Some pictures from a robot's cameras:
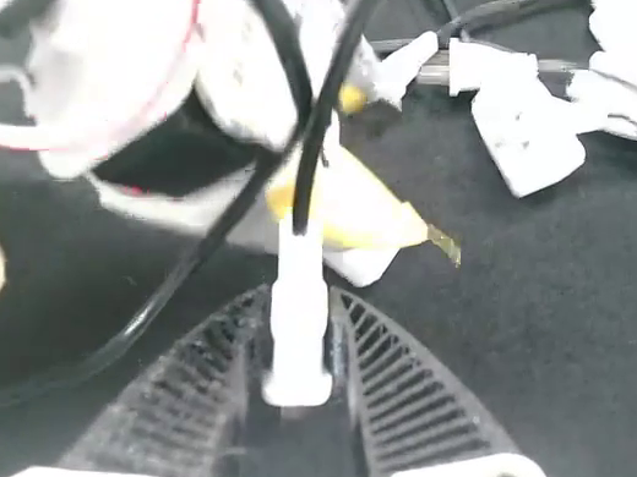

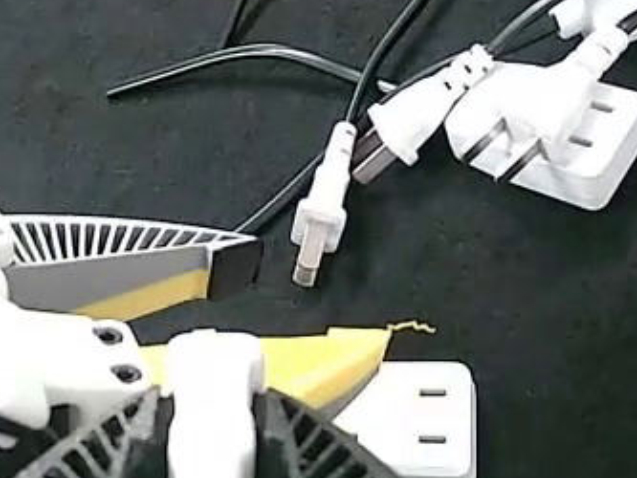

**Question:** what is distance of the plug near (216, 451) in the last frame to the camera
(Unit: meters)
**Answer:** The depth of the plug near (216, 451) in the last frame is 0.117 m.

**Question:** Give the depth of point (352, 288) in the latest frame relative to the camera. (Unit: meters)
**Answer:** Point (352, 288) in the latest frame appears at a camera distance of 0.266 m.

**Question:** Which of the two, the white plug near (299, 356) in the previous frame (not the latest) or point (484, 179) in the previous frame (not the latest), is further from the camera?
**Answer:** Of the pair the white plug near (299, 356) in the previous frame (not the latest) and point (484, 179) in the previous frame (not the latest), the one farther out is point (484, 179) in the previous frame (not the latest).

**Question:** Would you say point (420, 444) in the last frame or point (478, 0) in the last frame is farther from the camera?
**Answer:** Ranking point (420, 444) in the last frame and point (478, 0) in the last frame by depth, the farther comes out as point (478, 0) in the last frame.

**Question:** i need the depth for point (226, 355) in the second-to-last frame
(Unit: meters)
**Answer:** By my estimate, point (226, 355) in the second-to-last frame is 0.105 m from the camera.

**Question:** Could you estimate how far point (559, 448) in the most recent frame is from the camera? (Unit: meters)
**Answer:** The range from the camera to point (559, 448) in the most recent frame is 0.233 m.

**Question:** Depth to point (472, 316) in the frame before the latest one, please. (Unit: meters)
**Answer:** The depth at point (472, 316) in the frame before the latest one is 0.228 m.

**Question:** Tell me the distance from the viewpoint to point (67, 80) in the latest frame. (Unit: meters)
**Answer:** The picture puts point (67, 80) in the latest frame at a depth of 0.331 m.

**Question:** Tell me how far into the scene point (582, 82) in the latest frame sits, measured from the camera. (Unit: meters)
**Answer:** From where the picture was taken, point (582, 82) in the latest frame is about 0.248 m away.

